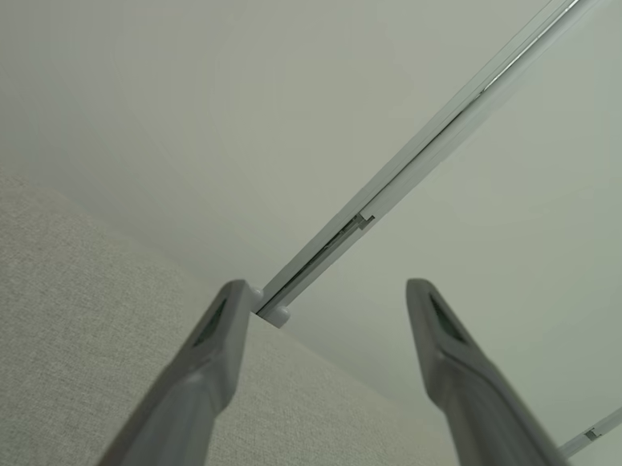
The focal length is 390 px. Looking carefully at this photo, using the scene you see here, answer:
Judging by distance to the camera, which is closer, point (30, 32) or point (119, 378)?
point (119, 378)

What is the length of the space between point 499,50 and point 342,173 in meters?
0.33

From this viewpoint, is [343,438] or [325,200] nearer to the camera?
[343,438]

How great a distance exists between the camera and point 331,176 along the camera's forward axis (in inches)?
28.45

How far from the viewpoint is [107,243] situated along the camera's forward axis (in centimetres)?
37.5

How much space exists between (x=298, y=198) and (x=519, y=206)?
1.453ft

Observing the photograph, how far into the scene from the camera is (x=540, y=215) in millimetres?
781

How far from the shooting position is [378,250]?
31.09 inches

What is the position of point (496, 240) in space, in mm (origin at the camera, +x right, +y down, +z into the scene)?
(386, 14, 798)

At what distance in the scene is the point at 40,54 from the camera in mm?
608

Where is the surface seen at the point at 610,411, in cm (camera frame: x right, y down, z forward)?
(89.5, 53.1, 106.5)

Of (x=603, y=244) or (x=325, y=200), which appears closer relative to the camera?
(x=325, y=200)

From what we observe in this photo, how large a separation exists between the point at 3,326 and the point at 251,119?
50.6cm

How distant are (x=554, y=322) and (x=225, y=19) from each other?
0.94 m

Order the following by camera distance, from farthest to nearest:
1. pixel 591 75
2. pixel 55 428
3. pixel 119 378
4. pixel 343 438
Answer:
pixel 591 75 → pixel 343 438 → pixel 119 378 → pixel 55 428

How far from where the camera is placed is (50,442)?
0.20 meters

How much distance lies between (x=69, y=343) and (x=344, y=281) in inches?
23.70

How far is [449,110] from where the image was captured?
69.0cm

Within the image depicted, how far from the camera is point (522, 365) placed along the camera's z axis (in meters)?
0.95

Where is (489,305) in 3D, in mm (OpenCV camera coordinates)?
(410, 165, 868)

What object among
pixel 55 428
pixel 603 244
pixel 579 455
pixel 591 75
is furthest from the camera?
pixel 579 455

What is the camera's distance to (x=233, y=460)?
26.9cm

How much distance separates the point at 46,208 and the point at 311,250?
1.609 ft
